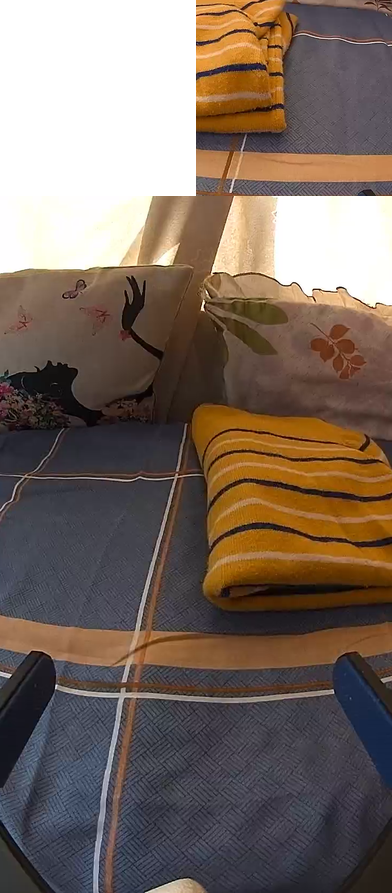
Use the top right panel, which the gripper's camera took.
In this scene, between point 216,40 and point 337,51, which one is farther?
point 337,51

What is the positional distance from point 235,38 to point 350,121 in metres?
0.13

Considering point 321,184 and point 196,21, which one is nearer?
point 321,184

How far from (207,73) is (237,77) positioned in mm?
28

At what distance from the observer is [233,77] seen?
6.60 inches

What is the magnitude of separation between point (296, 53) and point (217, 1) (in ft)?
0.41

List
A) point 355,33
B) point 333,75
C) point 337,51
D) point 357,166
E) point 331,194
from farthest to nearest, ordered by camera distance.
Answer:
point 355,33, point 337,51, point 333,75, point 357,166, point 331,194

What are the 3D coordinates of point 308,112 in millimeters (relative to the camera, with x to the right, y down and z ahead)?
(14, 14, 216)

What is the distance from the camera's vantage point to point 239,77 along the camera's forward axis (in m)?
0.17

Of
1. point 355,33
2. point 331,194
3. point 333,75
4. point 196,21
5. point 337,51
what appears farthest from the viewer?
point 355,33

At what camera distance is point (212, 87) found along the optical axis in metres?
0.17

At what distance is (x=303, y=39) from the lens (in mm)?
318

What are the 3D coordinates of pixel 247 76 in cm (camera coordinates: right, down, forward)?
(-3.4, -1.6, 16.7)

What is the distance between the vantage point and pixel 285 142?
0.19 m

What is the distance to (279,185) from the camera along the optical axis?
0.521 feet

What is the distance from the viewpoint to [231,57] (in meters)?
0.17

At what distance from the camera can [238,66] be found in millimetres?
168

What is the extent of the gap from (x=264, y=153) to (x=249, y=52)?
0.265 ft

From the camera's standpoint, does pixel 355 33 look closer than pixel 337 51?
No

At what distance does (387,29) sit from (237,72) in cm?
31.0

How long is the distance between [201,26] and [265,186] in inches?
6.50

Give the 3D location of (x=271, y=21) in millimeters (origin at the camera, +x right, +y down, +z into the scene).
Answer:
(-25, -90, 258)

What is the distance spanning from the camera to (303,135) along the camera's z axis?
0.640 ft
